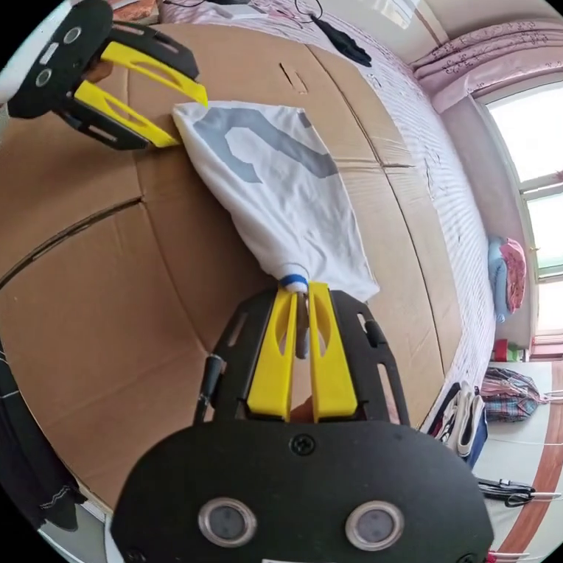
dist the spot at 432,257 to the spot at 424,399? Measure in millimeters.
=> 450mm.
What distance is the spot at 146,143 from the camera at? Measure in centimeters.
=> 19.7cm.
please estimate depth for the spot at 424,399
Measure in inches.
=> 18.2in.
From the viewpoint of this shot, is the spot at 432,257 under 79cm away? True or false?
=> True.
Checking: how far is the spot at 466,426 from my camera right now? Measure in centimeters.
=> 40.4cm.
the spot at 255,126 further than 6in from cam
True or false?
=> True.
